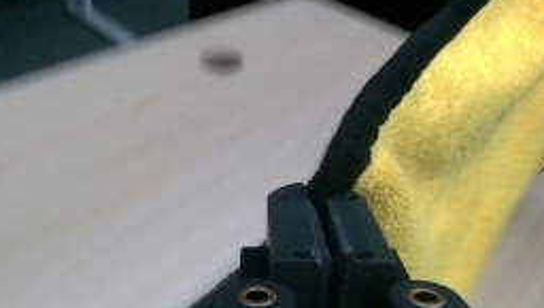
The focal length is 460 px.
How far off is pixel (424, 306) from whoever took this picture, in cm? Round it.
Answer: The distance between the lens and pixel (424, 306) is 7 centimetres.
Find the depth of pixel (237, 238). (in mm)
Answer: Measured from the camera, pixel (237, 238) is 328 millimetres away.
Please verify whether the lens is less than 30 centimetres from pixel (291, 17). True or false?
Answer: False.
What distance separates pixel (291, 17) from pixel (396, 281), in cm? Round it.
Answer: The estimated distance from pixel (396, 281) to pixel (291, 17) is 61 centimetres.
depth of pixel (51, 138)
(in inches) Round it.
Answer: Pixel (51, 138) sits 15 inches from the camera.
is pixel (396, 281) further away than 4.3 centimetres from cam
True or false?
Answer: True.
